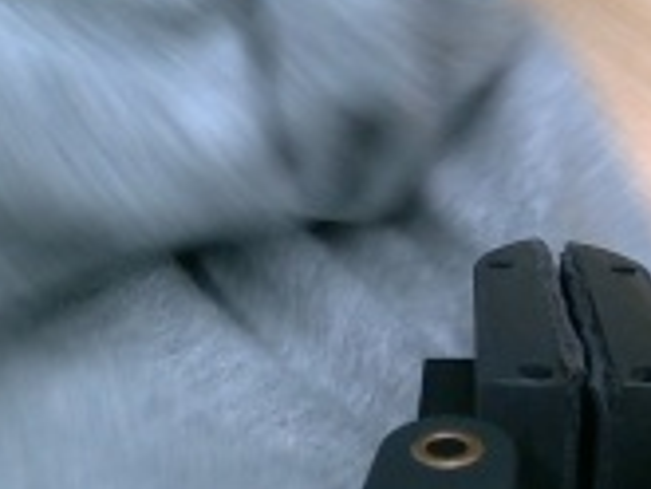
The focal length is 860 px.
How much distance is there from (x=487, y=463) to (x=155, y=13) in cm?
11.2

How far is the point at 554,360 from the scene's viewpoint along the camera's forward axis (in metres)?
0.082

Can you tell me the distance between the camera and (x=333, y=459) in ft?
0.499

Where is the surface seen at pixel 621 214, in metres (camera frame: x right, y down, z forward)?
(0.063, -0.006, 0.176)

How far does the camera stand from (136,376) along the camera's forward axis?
163 mm

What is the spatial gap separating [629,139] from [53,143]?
117 mm

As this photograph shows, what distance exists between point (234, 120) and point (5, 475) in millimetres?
70

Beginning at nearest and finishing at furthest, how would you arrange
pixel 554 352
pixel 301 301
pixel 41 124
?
pixel 554 352, pixel 41 124, pixel 301 301

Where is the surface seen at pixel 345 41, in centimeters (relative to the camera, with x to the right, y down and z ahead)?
(0.4, -3.6, 15.6)

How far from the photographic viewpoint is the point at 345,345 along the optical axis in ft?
0.546

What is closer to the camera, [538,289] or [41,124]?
[538,289]

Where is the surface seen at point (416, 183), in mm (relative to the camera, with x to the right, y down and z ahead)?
(19, -13, 179)

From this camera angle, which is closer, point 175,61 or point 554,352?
point 554,352

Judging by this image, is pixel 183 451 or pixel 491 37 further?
pixel 491 37

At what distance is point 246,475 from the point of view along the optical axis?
0.150m

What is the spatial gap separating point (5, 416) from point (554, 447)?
0.109 metres

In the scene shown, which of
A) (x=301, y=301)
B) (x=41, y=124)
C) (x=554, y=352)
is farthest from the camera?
(x=301, y=301)

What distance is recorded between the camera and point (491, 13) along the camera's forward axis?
0.574 feet

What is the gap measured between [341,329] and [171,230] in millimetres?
36

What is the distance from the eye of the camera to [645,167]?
182mm

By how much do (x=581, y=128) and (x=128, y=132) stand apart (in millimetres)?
94

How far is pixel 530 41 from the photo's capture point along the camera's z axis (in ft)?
0.637

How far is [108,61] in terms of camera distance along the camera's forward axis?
0.502ft
